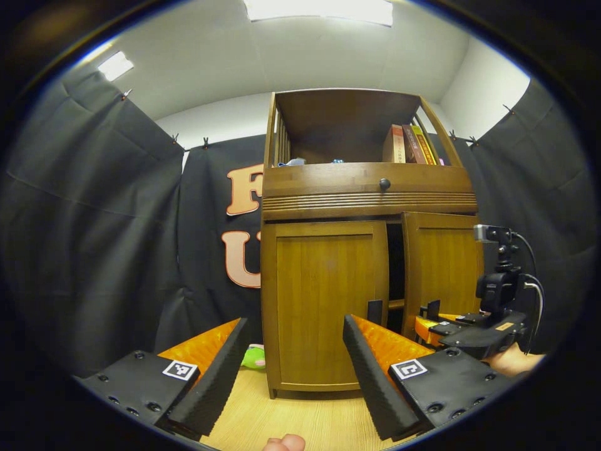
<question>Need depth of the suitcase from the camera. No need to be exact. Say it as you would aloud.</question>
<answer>no suitcase in this image</answer>
<question>What is the distance between the camera and pixel (308, 284)? No need to be exact. Say it as you would aloud.</question>
<answer>forty-two centimetres</answer>
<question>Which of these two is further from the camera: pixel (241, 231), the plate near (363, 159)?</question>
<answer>plate not found</answer>
<question>Compute the depth of the shoe cabinet near (327, 307) in camera coordinates. No need to be exact. Say it as you would aloud.</question>
<answer>forty-one centimetres</answer>
<question>Of the green toy and pixel (301, 84), which has the smaller depth?</question>
<answer>the green toy</answer>
